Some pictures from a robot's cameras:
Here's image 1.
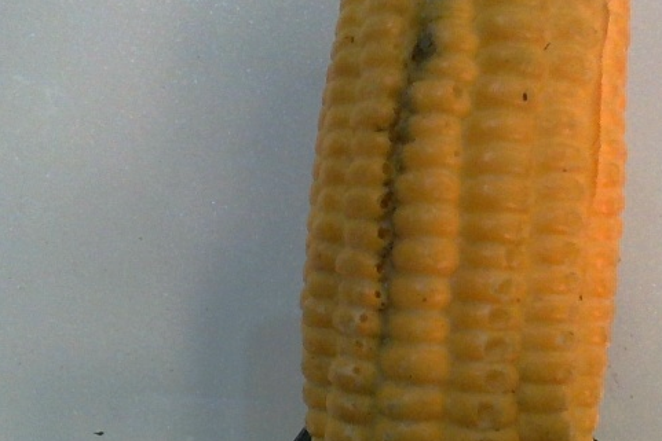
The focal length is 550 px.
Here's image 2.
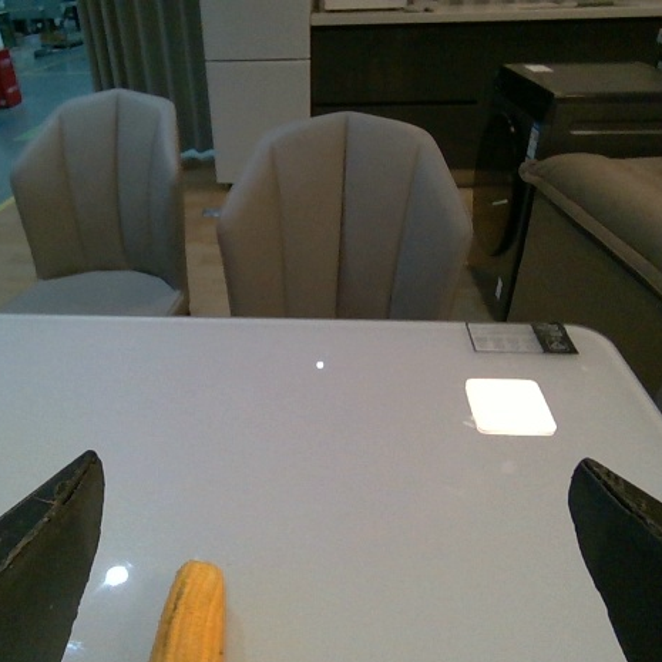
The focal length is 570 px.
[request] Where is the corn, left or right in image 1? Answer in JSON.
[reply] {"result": "right"}
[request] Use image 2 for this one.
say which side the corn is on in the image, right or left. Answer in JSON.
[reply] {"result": "left"}
